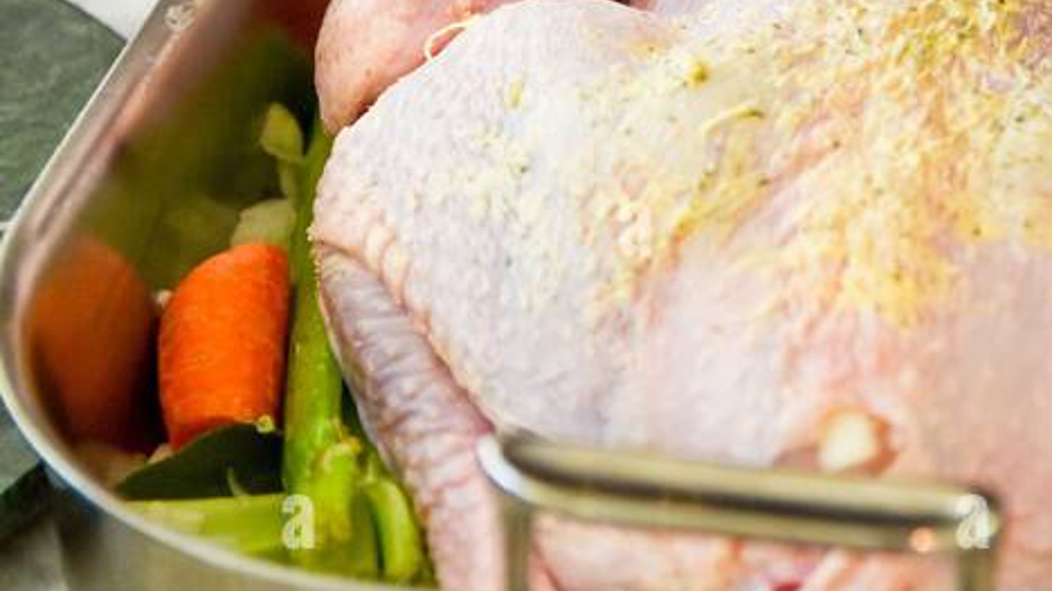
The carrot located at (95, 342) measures 3.3cm across.
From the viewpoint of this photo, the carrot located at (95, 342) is 126.7cm away.
